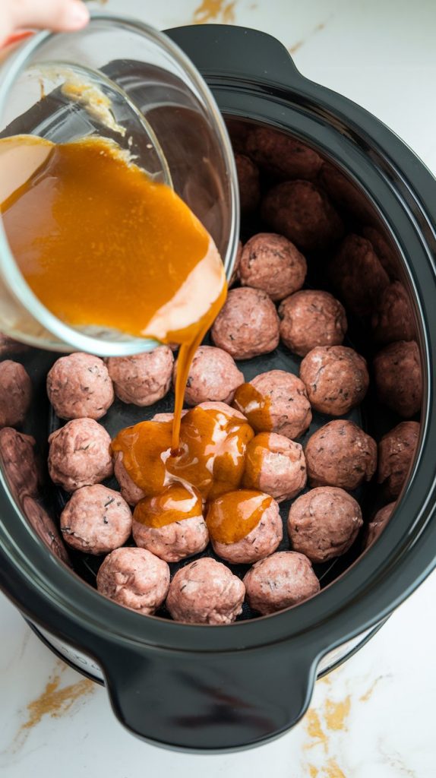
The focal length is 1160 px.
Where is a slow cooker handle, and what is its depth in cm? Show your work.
Position in the image: (209, 693)
Opposite edges: (109, 694), (311, 690)
Size in the image = √((311 − 109)² + (694 − 690)²) = 202 px
Actual size ≈ 10.5 cm
Distance = focal length × actual size / size in the image = 1160 × 10.5 / 202 = 60.3 cm
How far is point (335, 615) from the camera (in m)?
0.62
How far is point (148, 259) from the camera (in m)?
0.62
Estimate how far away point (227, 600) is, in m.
0.70
